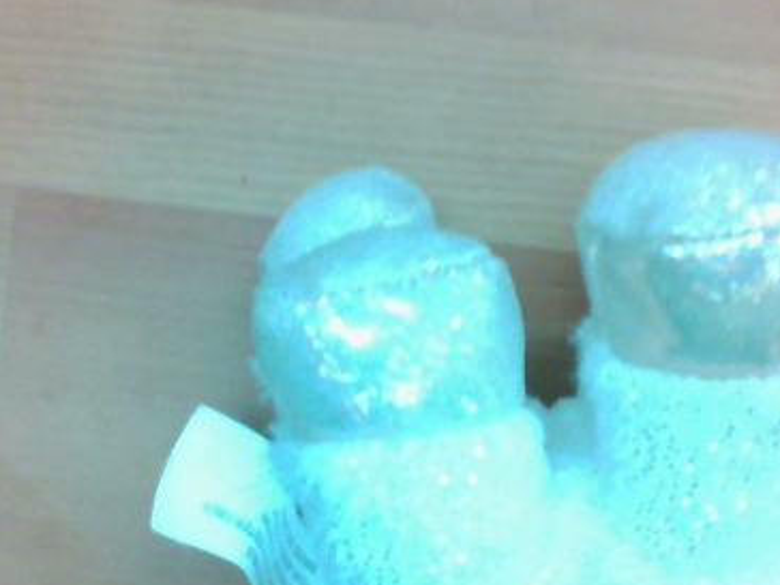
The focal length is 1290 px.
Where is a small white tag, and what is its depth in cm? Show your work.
Position in the image: (219, 491)
Edge pixels: (195, 547), (255, 434)
Size in pixels = sqrt((255 - 195)^2 + (547 - 434)^2) = 128 px
Actual size ≈ 2.2 cm
Depth = focal length * actual size / size in pixels = 1290 * 2.2 / 128 = 22.2 cm
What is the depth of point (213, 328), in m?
0.249
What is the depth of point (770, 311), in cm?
17.9
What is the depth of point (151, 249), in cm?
24.9
